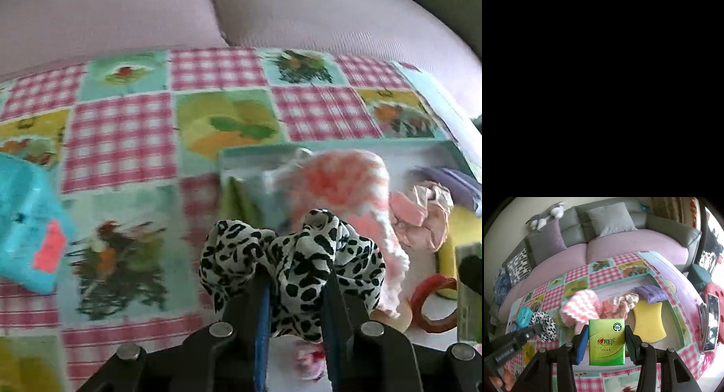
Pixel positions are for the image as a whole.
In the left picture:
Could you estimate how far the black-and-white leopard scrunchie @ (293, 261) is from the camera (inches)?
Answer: It's 4.0 inches away.
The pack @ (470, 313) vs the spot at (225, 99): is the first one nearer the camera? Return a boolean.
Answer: true
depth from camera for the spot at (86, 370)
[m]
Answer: Looks like 0.183 meters.
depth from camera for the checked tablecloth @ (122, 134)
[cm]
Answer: Close to 29.9 centimeters.
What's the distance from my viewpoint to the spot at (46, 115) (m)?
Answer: Maybe 0.301 meters.
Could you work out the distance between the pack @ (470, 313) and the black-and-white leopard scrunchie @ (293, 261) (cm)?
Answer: The distance is about 12.4 centimeters.
